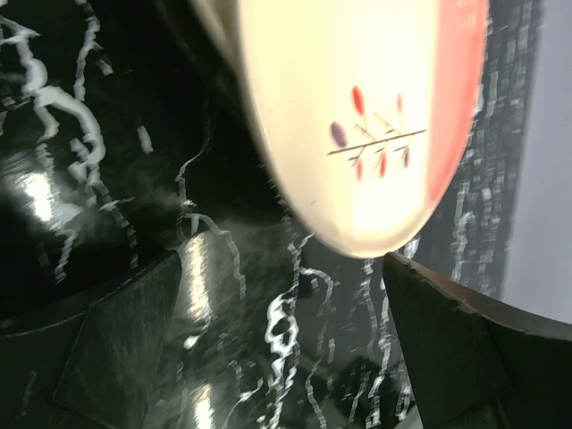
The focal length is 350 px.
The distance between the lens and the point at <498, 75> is 43.0 centimetres.
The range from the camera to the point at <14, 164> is 10.9 centimetres.
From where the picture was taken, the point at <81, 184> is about 12.3 centimetres away.
